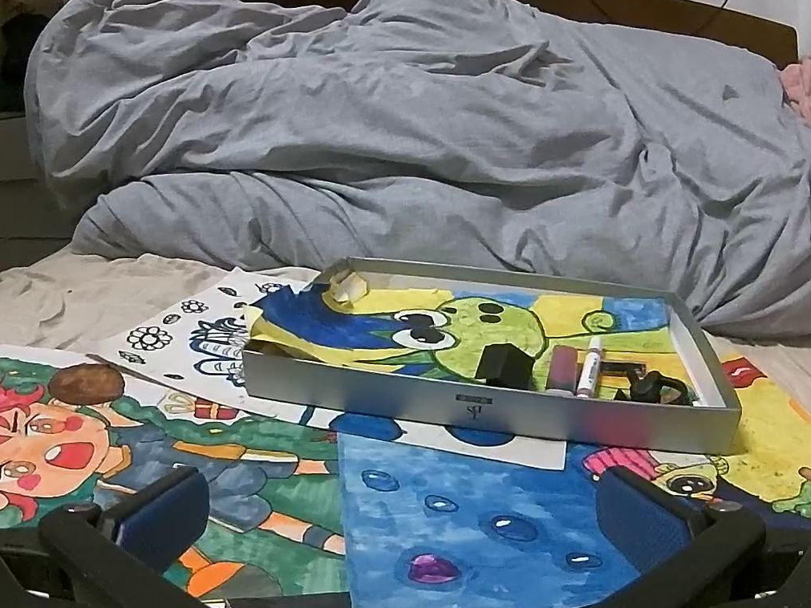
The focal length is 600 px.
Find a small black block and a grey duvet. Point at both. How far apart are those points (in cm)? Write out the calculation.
Small black block: at (502, 368), depth ~ 42.0 cm
Grey duvet: at (476, 160), depth ~ 64.7 cm
Gap in the image plane ~ 21.4 cm
Depth gap = 64.7 - 42.0 = 22.7 cm
Distance = sqrt(gap in the image plane**2 + depth gap**2) = sqrt(21.4**2 + 22.7**2) = 31.2 cm
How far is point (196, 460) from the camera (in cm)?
34.5
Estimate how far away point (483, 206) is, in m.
0.637
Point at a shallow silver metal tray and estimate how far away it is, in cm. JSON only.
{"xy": [476, 408], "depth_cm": 38.8}
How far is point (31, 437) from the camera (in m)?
0.335
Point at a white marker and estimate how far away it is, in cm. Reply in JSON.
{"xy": [590, 366], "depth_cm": 45.6}
